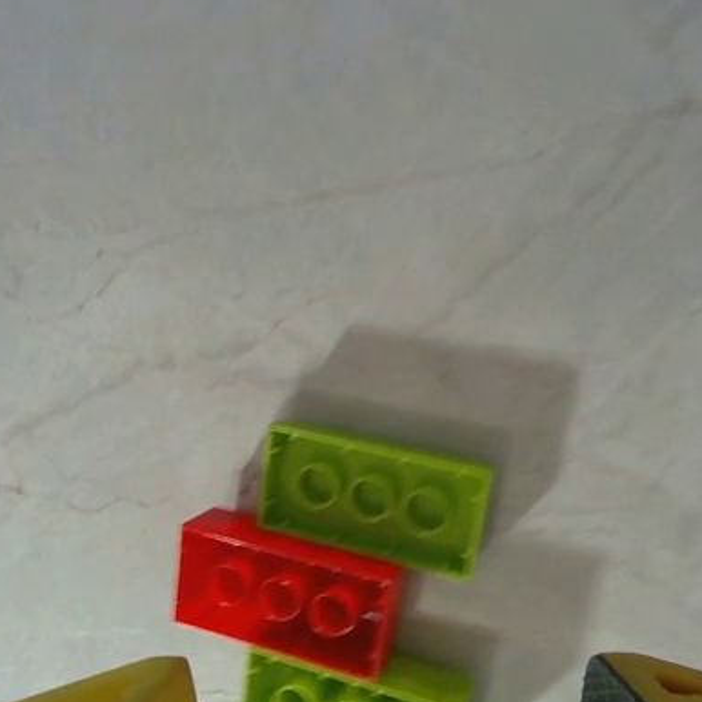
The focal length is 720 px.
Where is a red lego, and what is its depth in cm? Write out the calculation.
Pixel: (300, 599)
Endpoints: (181, 557), (395, 626)
Apparent span = sqrt((395 - 181)**2 + (626 - 557)**2) = 225 px
Actual span ~ 6.5 cm
Distance from the camera = focal length * actual span / apparent span = 720 * 6.5 / 225 = 20.8 cm
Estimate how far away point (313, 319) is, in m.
0.208
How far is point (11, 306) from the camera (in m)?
0.238
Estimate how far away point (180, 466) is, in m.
0.229
